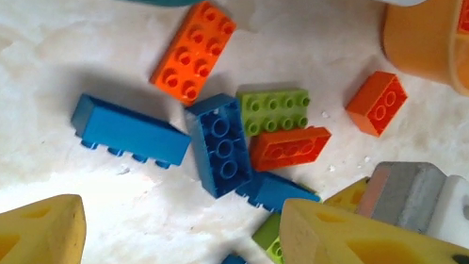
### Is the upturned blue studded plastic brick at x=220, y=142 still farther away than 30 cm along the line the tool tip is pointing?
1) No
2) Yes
1) No

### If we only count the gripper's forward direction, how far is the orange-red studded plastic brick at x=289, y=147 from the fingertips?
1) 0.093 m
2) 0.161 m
2) 0.161 m

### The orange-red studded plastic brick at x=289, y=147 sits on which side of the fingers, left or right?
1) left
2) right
2) right

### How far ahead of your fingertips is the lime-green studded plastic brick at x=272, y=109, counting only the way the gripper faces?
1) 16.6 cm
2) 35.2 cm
1) 16.6 cm

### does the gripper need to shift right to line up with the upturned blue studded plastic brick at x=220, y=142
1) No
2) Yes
2) Yes

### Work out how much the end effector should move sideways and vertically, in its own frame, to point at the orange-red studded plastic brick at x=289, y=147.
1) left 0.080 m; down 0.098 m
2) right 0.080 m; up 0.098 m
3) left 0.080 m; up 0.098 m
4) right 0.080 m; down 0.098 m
4) right 0.080 m; down 0.098 m

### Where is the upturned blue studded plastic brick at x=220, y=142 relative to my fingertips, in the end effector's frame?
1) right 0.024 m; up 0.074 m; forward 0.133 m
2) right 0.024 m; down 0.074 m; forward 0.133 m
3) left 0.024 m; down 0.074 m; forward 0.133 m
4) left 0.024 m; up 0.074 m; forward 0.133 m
2) right 0.024 m; down 0.074 m; forward 0.133 m

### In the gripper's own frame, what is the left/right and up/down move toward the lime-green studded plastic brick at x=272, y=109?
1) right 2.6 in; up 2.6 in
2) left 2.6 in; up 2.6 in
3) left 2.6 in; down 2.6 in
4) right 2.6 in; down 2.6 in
4) right 2.6 in; down 2.6 in

